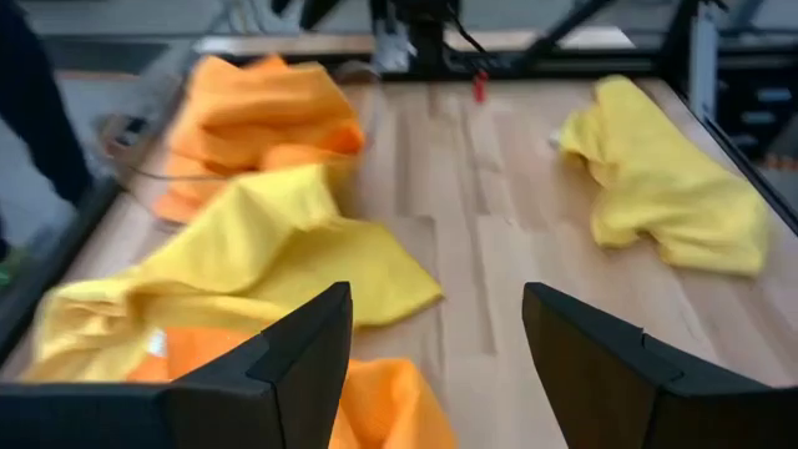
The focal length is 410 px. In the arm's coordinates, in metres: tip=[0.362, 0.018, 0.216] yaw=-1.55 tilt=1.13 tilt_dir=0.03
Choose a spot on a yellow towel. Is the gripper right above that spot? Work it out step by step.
Yellow towel: at (671, 197)
Where the gripper would land: below the picture
Offset right in the picture ≈ 0.250 m
Offset up in the picture ≈ 0.235 m
Picture right, in the arm's axes = (cos(yaw), sin(yaw)) = (cos(-1.55), sin(-1.55)) = (0.021, -1.000)
Picture up, in the arm's axes = (-sin(yaw), cos(yaw)) = (1.000, 0.021)
Move = offset right · picture right + offset up · picture up = 0.250 · (0.021, -1.000) + 0.235 · (1.000, 0.021) = (0.240, -0.245) m
Goal = tip + move = (0.362, 0.018) + (0.240, -0.245) = (0.602, -0.227) m
Distance to move = √(0.240² + (-0.245)²) = 0.343 m
Lined up (within 0.02 m)? 0.343 ≥ 0.02, so no
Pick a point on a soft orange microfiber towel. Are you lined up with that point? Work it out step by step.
Soft orange microfiber towel: at (267, 117)
Where the gripper would land: below the picture
Offset right in the picture ≈ -0.138 m
Offset up in the picture ≈ 0.272 m
Picture right, in the arm's axes = (cos(yaw), sin(yaw)) = (cos(-1.55), sin(-1.55)) = (0.021, -1.000)
Picture up, in the arm's axes = (-sin(yaw), cos(yaw)) = (1.000, 0.021)
Move = offset right · picture right + offset up · picture up = -0.138 · (0.021, -1.000) + 0.272 · (1.000, 0.021) = (0.269, 0.144) m
Goal = tip + move = (0.362, 0.018) + (0.269, 0.144) = (0.631, 0.162) m
Distance to move = √(0.269² + 0.144²) = 0.305 m
Lined up (within 0.02 m)? 0.305 ≥ 0.02, so no
